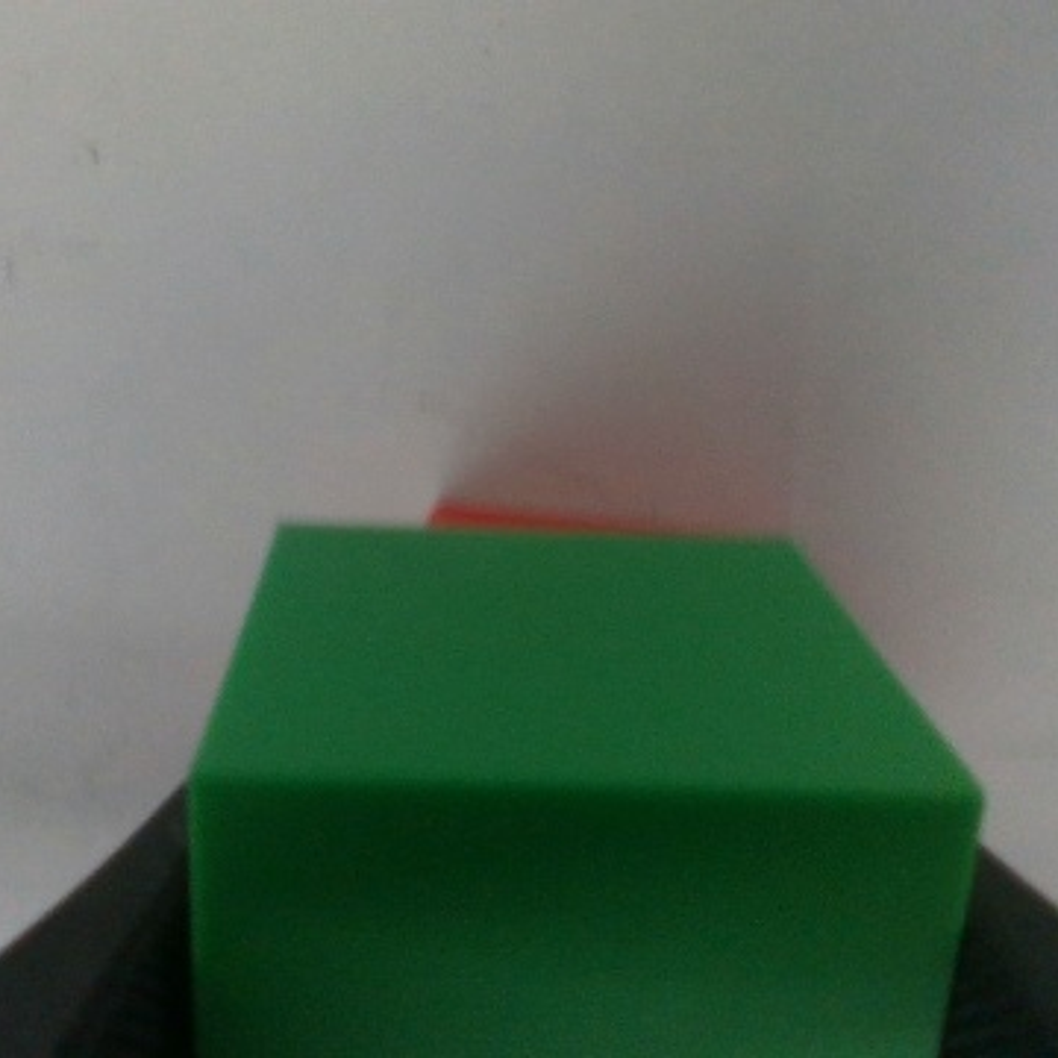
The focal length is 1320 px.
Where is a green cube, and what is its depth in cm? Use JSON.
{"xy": [586, 794], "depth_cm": 9.1}
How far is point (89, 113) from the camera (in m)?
0.170
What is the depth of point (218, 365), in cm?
17.5
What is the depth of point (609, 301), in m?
0.169
